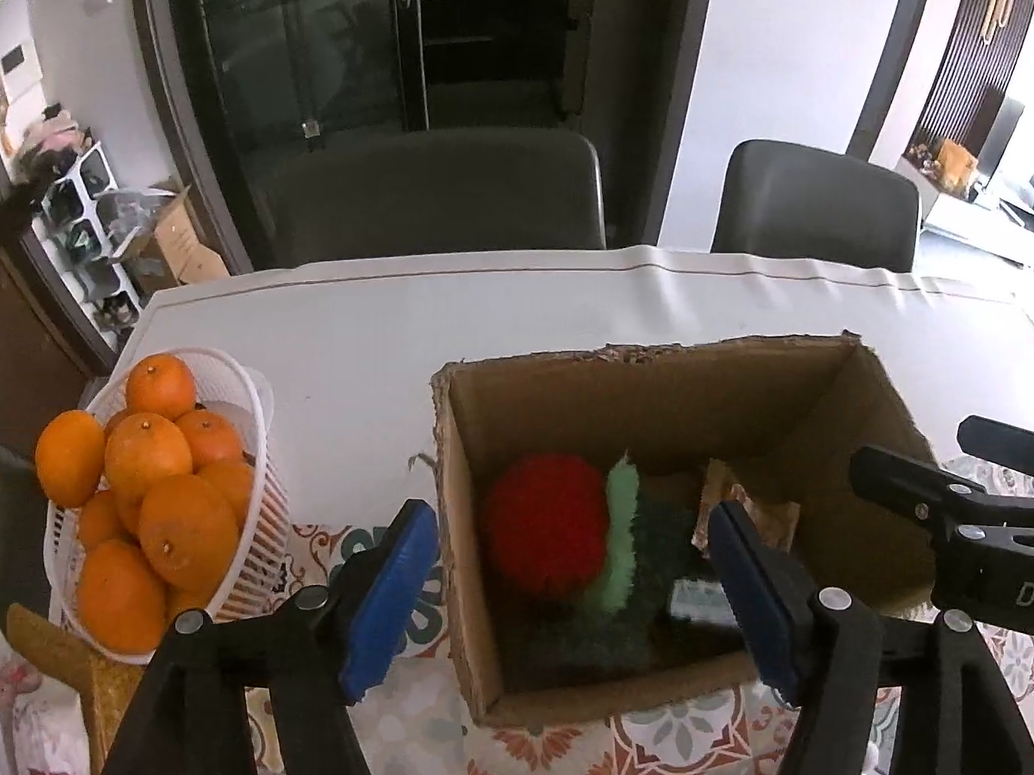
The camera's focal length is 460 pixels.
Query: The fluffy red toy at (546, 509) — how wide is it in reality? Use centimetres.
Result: 6.3
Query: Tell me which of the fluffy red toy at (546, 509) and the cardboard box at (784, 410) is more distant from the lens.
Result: cardboard box
